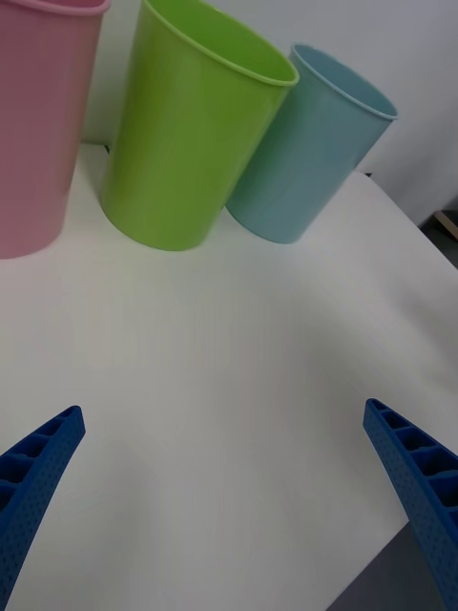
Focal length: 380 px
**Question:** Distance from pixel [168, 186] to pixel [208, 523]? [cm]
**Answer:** Approximately 31.8 centimeters.

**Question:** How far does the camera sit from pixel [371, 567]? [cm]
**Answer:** Approximately 32.5 centimeters.

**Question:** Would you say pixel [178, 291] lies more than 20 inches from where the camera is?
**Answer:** Nope.

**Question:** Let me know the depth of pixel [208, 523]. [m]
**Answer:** Approximately 0.289 meters.

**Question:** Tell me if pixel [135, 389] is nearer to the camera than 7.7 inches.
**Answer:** Nope.

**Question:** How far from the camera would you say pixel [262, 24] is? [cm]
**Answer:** Approximately 52.6 centimeters.

